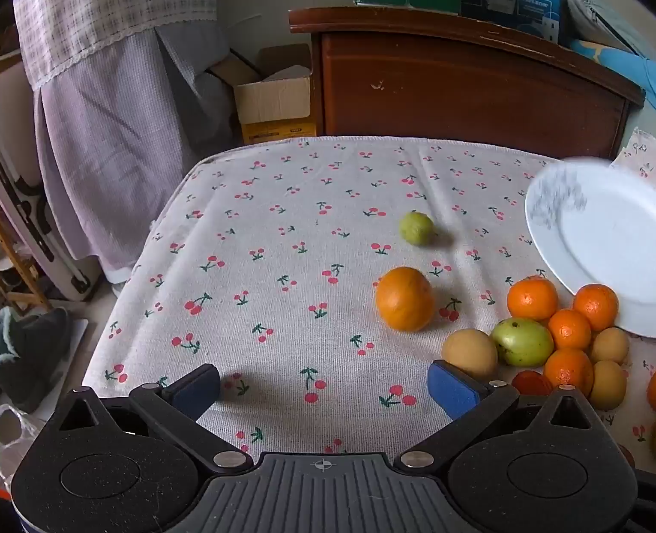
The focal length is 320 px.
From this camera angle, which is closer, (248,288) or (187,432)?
(187,432)

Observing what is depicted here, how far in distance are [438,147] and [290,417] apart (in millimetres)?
338

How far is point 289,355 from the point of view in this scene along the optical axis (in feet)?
0.533

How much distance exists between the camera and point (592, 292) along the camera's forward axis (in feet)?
0.478

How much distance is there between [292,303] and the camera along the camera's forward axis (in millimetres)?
190

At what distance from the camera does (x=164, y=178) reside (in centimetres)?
46.0

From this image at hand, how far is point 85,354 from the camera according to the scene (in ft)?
1.737

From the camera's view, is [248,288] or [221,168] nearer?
[248,288]

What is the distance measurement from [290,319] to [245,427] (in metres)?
0.068

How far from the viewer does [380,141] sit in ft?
1.189

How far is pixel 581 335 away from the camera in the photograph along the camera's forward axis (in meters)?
0.134

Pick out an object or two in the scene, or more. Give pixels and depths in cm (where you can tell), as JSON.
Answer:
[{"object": "cherry-print cloth", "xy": [260, 233], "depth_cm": 24.2}, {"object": "white plate", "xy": [602, 233]}]

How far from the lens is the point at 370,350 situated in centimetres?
16.4

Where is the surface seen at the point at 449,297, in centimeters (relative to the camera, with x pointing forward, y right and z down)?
(18.9, 7.6, 1.9)

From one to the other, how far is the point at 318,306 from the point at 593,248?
25.5cm

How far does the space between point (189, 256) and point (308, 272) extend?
0.092m

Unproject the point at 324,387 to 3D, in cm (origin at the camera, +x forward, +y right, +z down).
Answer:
(14.9, -0.2, 5.9)

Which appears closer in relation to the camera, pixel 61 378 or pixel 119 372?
pixel 119 372
